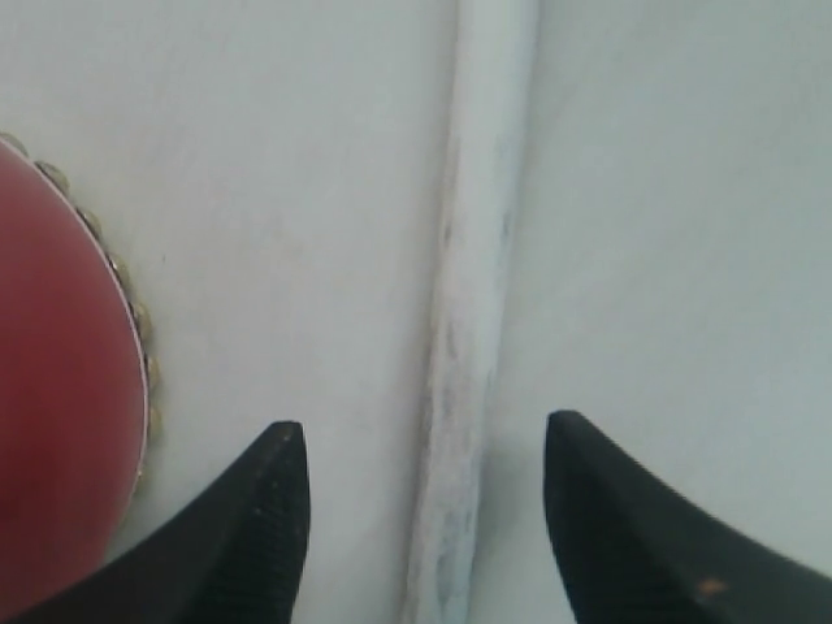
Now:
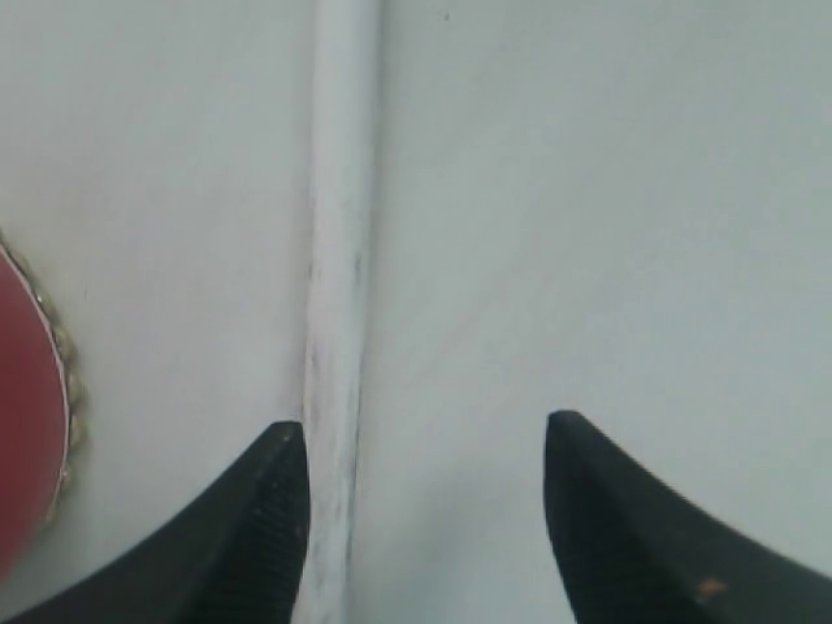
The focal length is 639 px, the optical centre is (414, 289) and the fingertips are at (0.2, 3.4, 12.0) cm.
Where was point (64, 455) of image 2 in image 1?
[142, 447]
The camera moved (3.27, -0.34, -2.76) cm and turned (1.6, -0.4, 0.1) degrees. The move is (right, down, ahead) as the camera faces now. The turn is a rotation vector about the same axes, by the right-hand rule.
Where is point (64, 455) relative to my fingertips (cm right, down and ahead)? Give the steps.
Same point in image 1: (142, 447)
Lens distortion: small
With the camera's turn undone = (142, 447) rotated by (-1.6, 0.4, -0.1) degrees = (146, 466)
Shift in x = 146 - 64 = 82 px
Pixels from centre = 146 - 414 = -268 px
Depth = (focal length * move right - pixels from centre * move ahead) / shift = (639 * 3.27 - (-268) * (-2.76)) / 82 = (2089.53 - 739.68) / 82 = 1349.85 / 82 = 16.5 cm
Right of the camera ~ -8.9 cm
Down from the camera ~ 4.2 cm
Offset = (right, down, depth) - fingertips = (-8.9, 4.2, 16.5) - (0.2, 3.4, 12.0) = (-9.1, 0.8, 4.5) cm
Would closing now pinch that exact spot? no
